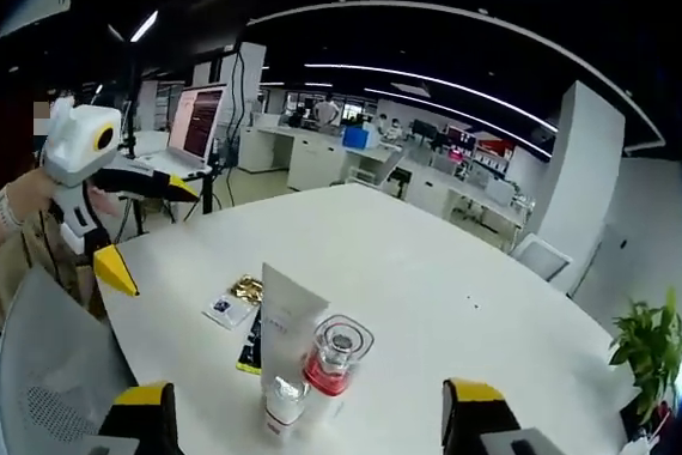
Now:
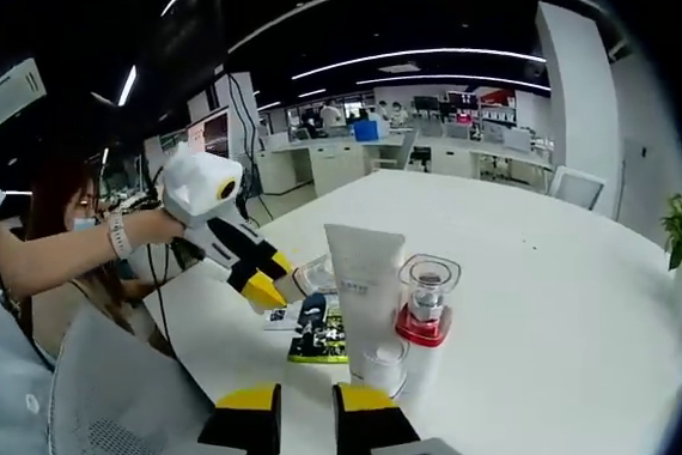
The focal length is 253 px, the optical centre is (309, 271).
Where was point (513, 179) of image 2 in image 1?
[483, 224]
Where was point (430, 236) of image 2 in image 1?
[377, 267]
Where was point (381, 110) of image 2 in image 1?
[378, 122]
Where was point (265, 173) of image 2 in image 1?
[244, 148]
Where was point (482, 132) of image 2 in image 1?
[469, 172]
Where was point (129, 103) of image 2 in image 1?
[140, 43]
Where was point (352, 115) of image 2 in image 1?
[348, 117]
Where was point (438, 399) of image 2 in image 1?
[336, 429]
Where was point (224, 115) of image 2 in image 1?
[219, 90]
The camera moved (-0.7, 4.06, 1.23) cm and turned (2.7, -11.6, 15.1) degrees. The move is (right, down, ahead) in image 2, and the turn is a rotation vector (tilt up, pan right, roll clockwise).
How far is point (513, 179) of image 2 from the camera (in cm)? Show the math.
Match in image 1: (483, 224)
Lens distortion: too large to triangulate
Depth ≈ 297.5 cm
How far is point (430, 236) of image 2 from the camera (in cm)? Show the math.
Match in image 1: (377, 267)
Lens distortion: too large to triangulate
Depth ≈ 51.4 cm
